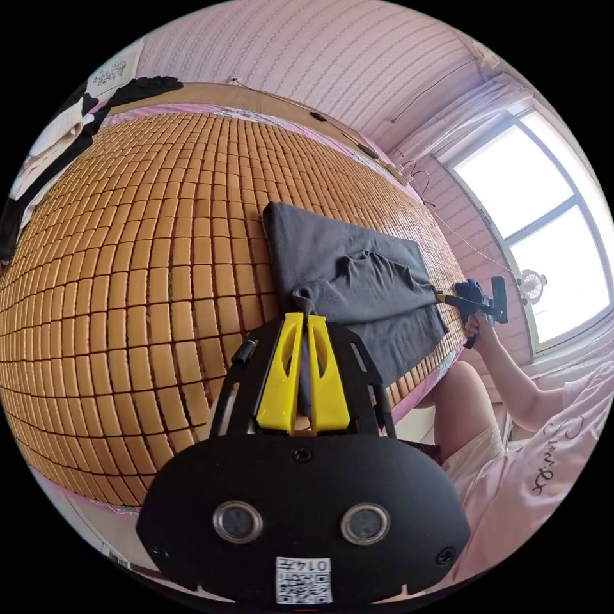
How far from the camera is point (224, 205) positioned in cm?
27.2

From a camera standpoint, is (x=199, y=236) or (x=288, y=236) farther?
(x=288, y=236)

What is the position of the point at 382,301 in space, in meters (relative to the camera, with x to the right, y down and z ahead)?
(0.157, -0.023, 0.367)

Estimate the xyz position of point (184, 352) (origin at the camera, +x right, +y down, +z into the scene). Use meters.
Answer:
(-0.147, 0.047, 0.181)

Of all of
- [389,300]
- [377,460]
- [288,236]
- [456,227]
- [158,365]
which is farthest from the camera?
[456,227]

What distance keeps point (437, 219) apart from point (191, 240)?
8.211 feet

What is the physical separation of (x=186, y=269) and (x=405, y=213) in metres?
1.01

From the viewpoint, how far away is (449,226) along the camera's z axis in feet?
5.24

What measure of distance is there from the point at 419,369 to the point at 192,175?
26.58 inches

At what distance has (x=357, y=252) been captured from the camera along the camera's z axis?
0.39 m

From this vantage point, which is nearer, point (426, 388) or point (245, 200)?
point (245, 200)

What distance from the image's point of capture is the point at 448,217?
158.0 centimetres

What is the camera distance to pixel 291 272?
277 millimetres

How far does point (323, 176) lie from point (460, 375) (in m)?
0.88

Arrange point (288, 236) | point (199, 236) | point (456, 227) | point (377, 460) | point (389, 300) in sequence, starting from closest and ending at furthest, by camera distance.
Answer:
point (377, 460) < point (199, 236) < point (288, 236) < point (389, 300) < point (456, 227)

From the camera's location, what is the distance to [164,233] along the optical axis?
0.659 feet

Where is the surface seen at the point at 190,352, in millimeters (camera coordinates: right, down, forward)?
(-140, 47, 186)

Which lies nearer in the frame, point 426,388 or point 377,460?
point 377,460

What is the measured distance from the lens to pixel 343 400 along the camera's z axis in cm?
6.8

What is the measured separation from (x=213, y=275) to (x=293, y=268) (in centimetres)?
12.1

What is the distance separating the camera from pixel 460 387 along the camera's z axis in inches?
19.44

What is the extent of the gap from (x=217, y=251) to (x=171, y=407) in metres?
0.21

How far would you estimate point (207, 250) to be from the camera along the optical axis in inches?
9.09
